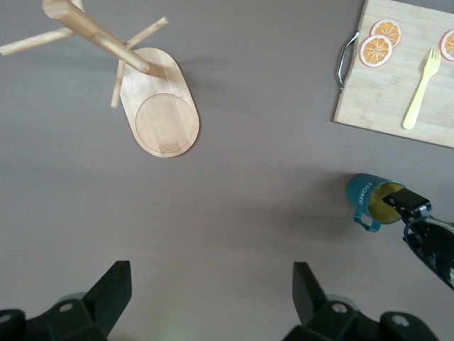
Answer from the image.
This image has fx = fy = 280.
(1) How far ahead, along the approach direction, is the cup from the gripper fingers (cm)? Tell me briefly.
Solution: The remaining forward travel before the fingers are even with the cup is 35.1 centimeters.
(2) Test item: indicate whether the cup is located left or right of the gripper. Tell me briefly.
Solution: To center on the cup, the arm must translate right.
